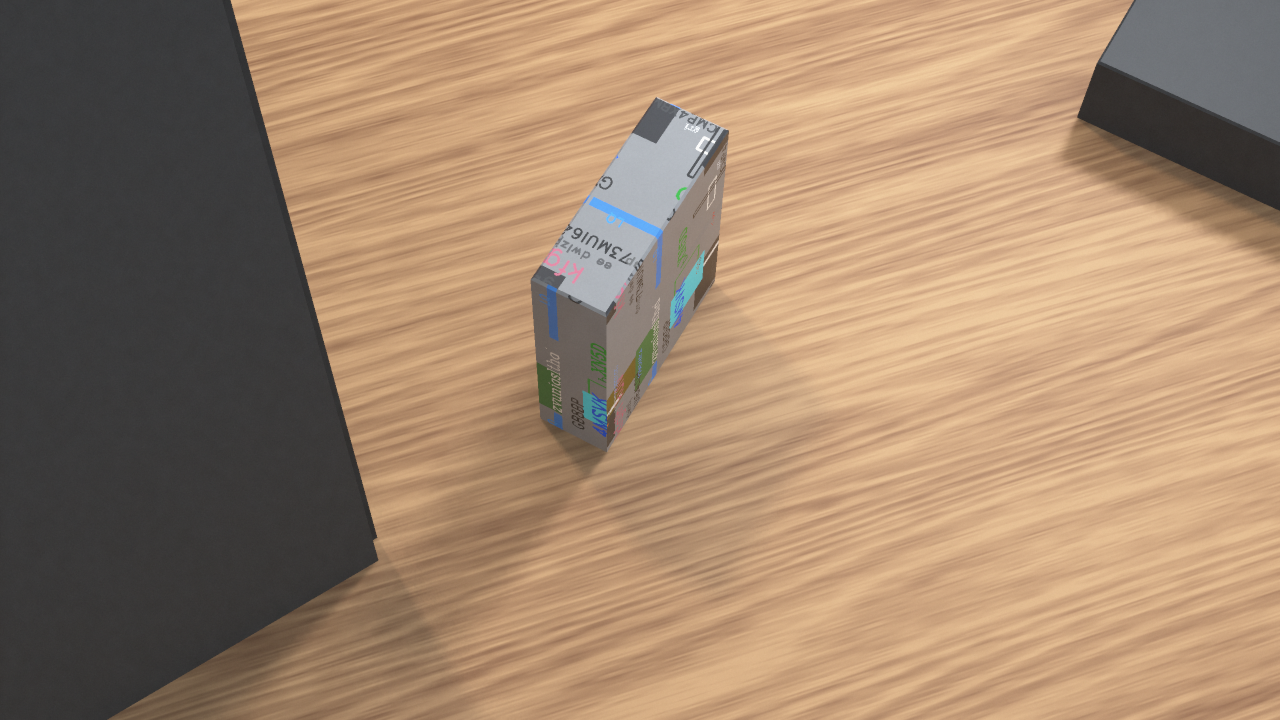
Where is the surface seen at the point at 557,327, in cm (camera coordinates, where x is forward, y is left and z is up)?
(54.8, 2.4, 0.9)

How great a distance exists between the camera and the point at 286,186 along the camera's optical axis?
0.650 meters

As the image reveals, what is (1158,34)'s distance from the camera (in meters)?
0.645

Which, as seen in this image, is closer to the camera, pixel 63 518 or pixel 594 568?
pixel 63 518

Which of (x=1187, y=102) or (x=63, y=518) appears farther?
(x=1187, y=102)

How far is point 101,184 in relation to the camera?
14.55 inches

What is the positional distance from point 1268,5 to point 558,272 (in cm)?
28.4

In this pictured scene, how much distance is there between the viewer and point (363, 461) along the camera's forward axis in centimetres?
60.1

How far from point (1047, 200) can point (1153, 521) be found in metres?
0.122

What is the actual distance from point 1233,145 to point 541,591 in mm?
276

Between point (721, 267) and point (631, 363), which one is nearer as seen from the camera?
point (631, 363)

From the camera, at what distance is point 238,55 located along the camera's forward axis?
1.229 ft

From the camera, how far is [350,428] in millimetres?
606

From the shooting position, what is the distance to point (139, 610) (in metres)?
0.518

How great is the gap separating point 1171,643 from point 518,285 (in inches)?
9.34

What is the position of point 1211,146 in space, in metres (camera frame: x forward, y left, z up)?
(0.642, -0.194, 0.072)

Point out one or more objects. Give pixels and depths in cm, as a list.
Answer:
- box (628, 273): 53.3 cm

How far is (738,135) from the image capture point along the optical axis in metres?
0.663
